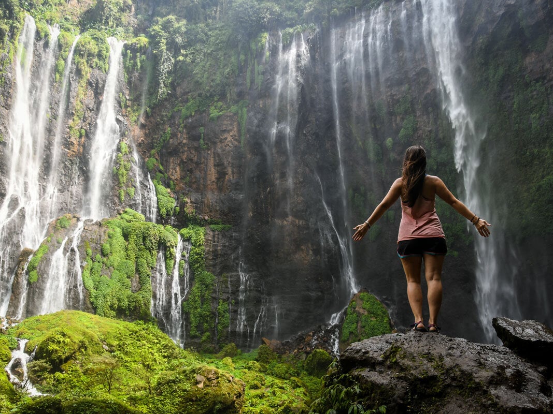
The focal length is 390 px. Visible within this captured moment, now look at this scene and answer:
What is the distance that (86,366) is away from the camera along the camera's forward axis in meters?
8.02

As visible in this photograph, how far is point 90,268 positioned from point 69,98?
8.10m

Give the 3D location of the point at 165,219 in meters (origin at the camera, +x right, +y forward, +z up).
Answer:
(-4.83, 17.04, -0.53)

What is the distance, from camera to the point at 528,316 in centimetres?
1288

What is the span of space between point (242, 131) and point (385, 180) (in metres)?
6.89

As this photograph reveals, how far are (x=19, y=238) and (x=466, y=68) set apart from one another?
58.1 feet

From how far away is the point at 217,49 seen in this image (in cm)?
2051

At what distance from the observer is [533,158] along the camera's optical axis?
1348 cm

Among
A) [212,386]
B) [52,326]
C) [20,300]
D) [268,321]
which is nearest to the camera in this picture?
[212,386]

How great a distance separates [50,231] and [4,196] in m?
2.07

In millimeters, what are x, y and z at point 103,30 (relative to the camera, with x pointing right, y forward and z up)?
(-8493, 19297, 8656)

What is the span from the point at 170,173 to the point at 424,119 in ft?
37.3

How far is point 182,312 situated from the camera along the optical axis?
1445cm

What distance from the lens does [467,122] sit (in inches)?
595

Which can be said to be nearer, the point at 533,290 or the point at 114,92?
the point at 533,290

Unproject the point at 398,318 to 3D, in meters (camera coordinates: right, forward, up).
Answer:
(4.60, 14.86, -4.20)

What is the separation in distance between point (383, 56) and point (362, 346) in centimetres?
1681

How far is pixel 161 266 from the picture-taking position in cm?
1488

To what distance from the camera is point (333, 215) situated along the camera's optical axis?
16.9 meters

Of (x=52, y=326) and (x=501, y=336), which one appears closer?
(x=501, y=336)

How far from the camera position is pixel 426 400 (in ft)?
9.53

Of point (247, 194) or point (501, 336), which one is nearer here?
point (501, 336)

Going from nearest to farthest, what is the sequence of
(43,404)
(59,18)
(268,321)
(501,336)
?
(501,336)
(43,404)
(268,321)
(59,18)
